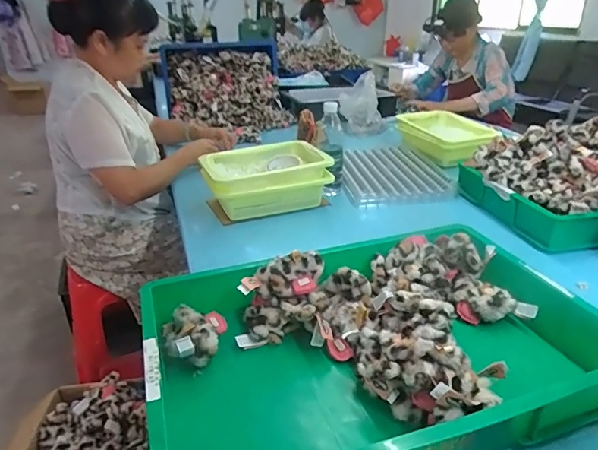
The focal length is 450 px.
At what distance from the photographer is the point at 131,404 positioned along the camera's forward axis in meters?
1.068

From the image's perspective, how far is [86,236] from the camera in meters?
1.298

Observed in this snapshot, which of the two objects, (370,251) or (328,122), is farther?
(328,122)

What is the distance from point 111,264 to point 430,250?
0.994m

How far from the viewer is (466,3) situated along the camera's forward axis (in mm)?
1947

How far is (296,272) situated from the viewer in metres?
0.661

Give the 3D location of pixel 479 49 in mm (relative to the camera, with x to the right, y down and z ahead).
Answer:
(837, -813, 2095)

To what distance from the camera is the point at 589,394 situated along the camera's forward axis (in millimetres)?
489

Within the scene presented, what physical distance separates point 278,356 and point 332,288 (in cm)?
13.8

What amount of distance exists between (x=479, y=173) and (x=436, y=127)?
55.7cm

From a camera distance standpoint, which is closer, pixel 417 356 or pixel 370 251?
pixel 417 356

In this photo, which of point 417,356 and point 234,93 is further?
point 234,93

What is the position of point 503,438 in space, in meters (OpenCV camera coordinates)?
(0.218, 0.228, 0.484)

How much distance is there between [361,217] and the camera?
1.100 m

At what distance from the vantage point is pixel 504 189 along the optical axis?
100.0 centimetres

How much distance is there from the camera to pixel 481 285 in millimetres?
707

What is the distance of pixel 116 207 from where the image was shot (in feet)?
4.225

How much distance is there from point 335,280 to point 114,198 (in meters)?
0.816

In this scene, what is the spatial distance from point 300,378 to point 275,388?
3.6cm

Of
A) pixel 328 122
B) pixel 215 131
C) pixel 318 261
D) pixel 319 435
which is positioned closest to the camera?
pixel 319 435

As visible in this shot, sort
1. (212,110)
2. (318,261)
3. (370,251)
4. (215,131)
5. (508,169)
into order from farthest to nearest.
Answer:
(212,110)
(215,131)
(508,169)
(370,251)
(318,261)

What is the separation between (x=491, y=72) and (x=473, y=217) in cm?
119.4

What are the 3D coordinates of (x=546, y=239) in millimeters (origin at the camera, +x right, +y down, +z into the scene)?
(489, 29, 894)
